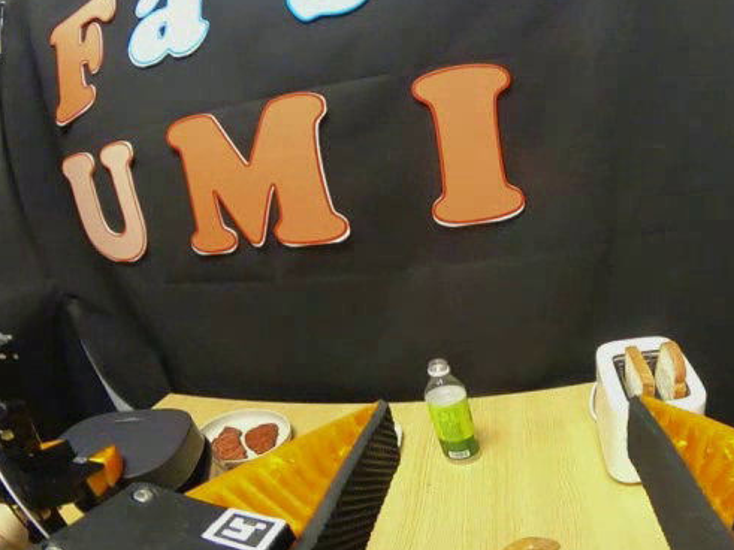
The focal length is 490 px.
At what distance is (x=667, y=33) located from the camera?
601 mm

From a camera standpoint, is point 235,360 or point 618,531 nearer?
point 618,531

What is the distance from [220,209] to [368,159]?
0.341 meters

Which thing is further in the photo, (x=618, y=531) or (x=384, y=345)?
(x=384, y=345)

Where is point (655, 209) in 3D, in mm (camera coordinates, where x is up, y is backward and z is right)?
(119, -722, 504)

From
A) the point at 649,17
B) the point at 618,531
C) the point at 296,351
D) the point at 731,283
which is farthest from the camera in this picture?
the point at 296,351

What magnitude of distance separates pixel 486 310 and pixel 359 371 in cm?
31.8

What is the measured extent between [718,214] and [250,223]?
0.901 metres

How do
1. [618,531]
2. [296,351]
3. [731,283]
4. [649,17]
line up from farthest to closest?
[296,351] > [731,283] > [649,17] > [618,531]

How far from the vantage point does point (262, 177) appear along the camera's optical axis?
89.4 cm

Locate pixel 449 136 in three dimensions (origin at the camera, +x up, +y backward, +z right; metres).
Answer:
(0.270, -0.785, 0.137)

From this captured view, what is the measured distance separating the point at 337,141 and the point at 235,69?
27.7 centimetres

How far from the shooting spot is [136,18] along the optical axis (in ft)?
2.836

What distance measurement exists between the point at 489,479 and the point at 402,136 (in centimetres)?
65.7

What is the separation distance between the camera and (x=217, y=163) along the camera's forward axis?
0.908m

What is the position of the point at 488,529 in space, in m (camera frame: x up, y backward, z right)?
(-0.387, -0.535, 0.126)

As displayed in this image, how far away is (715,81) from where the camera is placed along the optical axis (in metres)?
0.603

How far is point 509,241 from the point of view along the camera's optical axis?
2.712 feet

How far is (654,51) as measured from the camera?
622 millimetres

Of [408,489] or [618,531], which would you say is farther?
[408,489]

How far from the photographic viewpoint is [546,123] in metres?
0.731

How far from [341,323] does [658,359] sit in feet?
2.031

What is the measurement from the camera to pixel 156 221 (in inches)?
40.15
